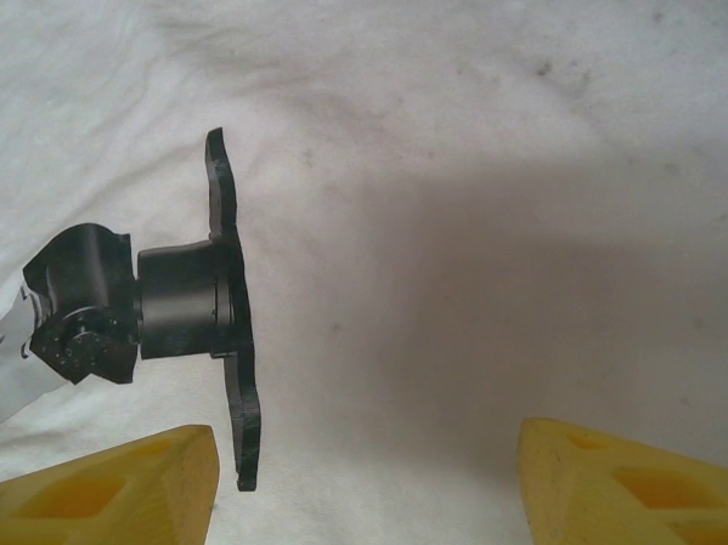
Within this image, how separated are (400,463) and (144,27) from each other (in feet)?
0.652

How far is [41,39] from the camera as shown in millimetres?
221

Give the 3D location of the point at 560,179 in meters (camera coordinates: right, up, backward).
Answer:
(0.054, 0.026, -0.132)

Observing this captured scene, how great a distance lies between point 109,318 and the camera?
0.171 m

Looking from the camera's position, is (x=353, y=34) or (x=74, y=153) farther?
(x=74, y=153)

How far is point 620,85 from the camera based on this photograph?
13.1cm

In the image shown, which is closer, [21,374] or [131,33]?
[21,374]

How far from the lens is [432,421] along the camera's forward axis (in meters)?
0.130

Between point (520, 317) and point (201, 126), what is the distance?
5.19 inches

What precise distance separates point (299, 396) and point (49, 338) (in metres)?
0.107

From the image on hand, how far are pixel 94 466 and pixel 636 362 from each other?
0.385 feet

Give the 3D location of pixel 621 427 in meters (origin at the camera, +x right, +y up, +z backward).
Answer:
(0.062, -0.037, -0.116)

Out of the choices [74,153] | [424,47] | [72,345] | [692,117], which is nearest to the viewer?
[692,117]

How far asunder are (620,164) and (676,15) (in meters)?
0.045

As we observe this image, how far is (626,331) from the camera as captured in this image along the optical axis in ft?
0.392

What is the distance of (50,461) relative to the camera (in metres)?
0.166

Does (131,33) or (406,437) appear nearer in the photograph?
(406,437)

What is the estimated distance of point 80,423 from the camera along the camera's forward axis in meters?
0.166

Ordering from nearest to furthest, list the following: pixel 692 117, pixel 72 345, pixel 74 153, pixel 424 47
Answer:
pixel 692 117 → pixel 424 47 → pixel 72 345 → pixel 74 153

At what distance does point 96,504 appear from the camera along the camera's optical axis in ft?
0.234

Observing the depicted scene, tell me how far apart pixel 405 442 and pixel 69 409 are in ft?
0.404

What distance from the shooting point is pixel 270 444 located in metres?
0.144

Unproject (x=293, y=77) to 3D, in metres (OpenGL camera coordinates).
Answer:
(-0.025, 0.069, -0.168)
